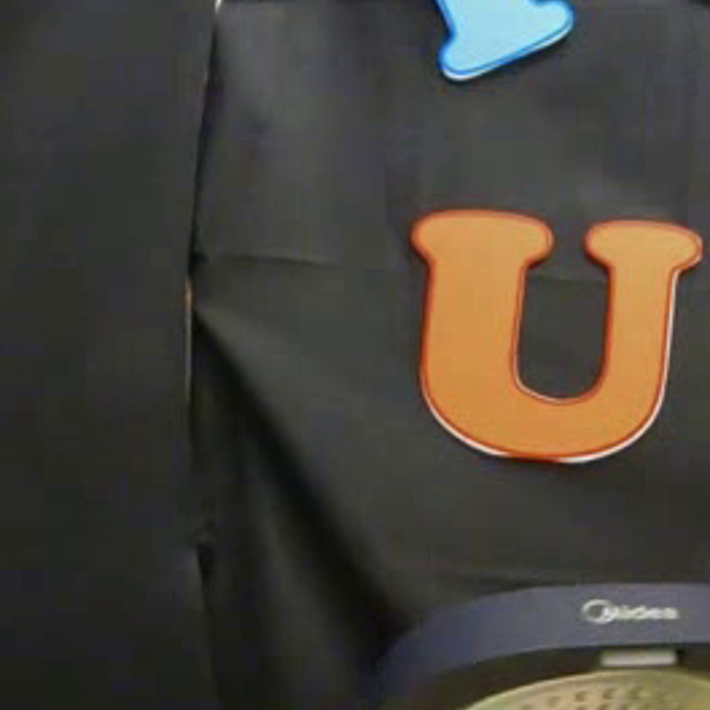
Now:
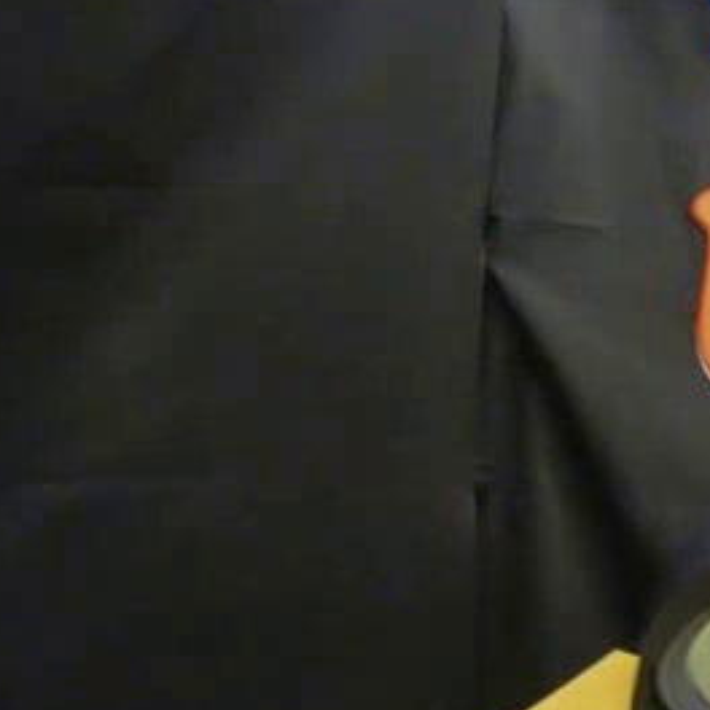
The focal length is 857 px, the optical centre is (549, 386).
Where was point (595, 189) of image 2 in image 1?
[307, 219]
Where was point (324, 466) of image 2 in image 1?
[30, 537]
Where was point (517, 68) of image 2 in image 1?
[226, 89]
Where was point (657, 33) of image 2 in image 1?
[378, 47]
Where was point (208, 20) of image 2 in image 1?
out of view
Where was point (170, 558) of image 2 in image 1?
out of view
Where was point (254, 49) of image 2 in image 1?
out of view
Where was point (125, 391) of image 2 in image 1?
out of view
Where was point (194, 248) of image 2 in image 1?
out of view
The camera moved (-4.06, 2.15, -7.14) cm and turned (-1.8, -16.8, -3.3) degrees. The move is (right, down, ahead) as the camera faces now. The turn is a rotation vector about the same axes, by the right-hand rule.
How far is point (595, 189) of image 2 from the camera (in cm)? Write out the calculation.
In image 1: (307, 219)
Lens distortion: too large to triangulate
Depth ≈ 103.9 cm
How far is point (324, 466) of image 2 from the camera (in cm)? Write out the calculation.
In image 1: (30, 537)
Lens distortion: too large to triangulate
Depth ≈ 93.1 cm
